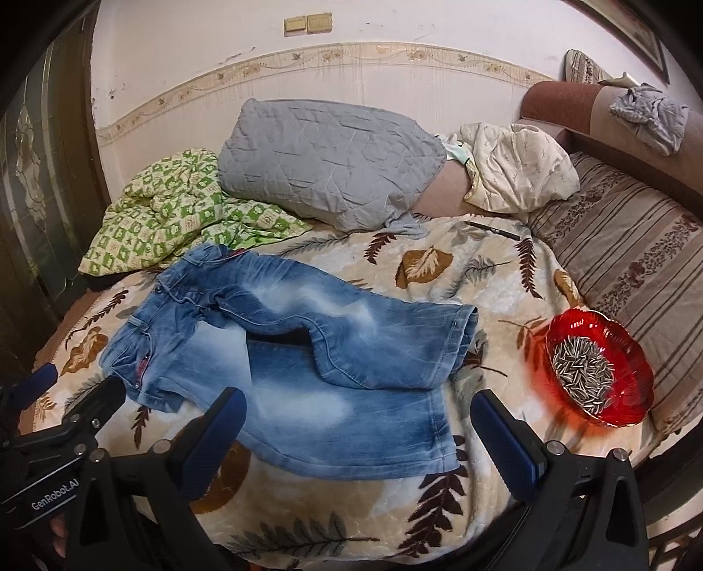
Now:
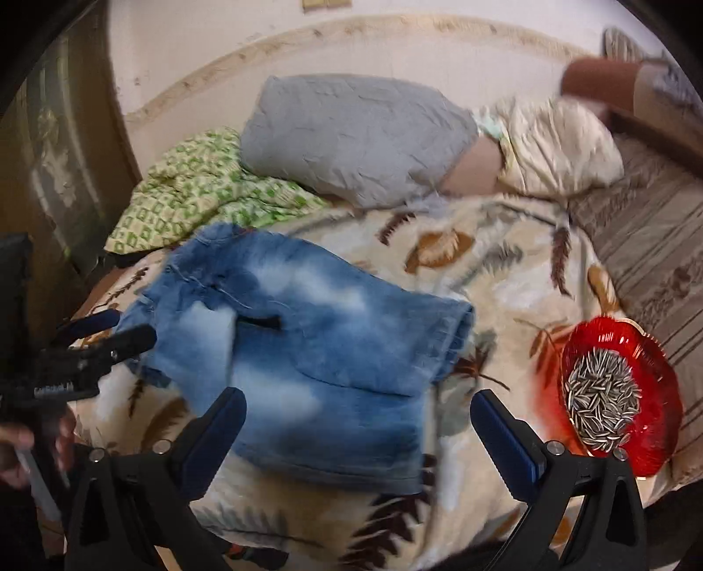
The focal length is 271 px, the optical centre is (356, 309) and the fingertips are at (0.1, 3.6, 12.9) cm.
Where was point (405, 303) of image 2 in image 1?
[410, 312]
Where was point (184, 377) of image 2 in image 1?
[207, 395]
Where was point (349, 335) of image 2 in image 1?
[364, 344]
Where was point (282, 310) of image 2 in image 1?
[307, 323]
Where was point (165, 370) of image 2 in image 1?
[180, 391]
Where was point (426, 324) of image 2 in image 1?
[435, 328]
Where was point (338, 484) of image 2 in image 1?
[383, 475]
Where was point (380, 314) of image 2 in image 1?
[386, 324]
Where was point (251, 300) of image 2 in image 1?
[259, 317]
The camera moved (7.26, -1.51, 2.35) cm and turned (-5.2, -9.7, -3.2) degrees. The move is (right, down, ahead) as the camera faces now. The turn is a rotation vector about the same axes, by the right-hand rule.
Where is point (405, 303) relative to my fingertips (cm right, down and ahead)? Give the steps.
Same point in image 1: (410, 312)
Lens distortion: small
Without the rotation = (410, 312) rotated by (5.2, 9.7, 3.2) degrees = (461, 291)
Parallax in x = 461 - 405 = 56 px
Pixels from centre = 461 - 356 = 105 px
Depth = (focal length × move right - pixels from centre × move ahead) / parallax = (271 × 7.26 - 105 × 2.35) / 56 = (1967.46 - 246.75) / 56 = 1720.71 / 56 = 30.7 cm
Right of the camera ≈ 5.7 cm
Down from the camera ≈ -0.7 cm
From the fingertips = (right, down, depth) - fingertips = (5.7, -0.7, 30.7) - (0.1, 3.6, 12.9) = (5.6, -4.3, 17.8) cm
Between the fingers? no
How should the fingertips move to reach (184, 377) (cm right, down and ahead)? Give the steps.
Same point in image 1: (207, 395)
Lens distortion: too large to triangulate
Depth ≈ 23.7 cm
Right of the camera ≈ -18.0 cm
Down from the camera ≈ 7.1 cm
From the fingertips = (right, down, depth) - fingertips = (-18.0, 7.1, 23.7) - (0.1, 3.6, 12.9) = (-18.1, 3.5, 10.8) cm
Between the fingers? no
